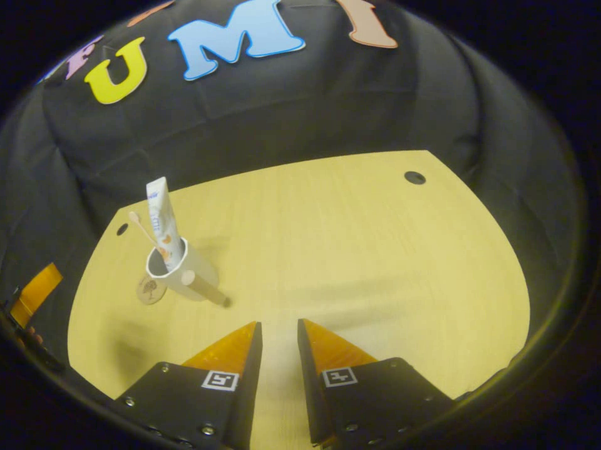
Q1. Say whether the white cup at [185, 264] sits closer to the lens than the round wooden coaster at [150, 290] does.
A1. yes

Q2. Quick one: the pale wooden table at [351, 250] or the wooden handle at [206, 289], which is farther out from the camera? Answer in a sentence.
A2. Of the pair the wooden handle at [206, 289] and the pale wooden table at [351, 250], the one farther out is the pale wooden table.

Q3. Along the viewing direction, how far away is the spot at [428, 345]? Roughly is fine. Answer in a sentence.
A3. The distance between the lens and the spot at [428, 345] is 19 centimeters.

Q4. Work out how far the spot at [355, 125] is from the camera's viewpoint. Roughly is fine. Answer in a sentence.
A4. The distance from the camera to the spot at [355, 125] is 52 centimeters.

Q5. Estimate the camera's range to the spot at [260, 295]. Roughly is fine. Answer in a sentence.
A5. The spot at [260, 295] appears at a camera distance of 28 centimeters.

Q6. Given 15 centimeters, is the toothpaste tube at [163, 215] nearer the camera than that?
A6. no

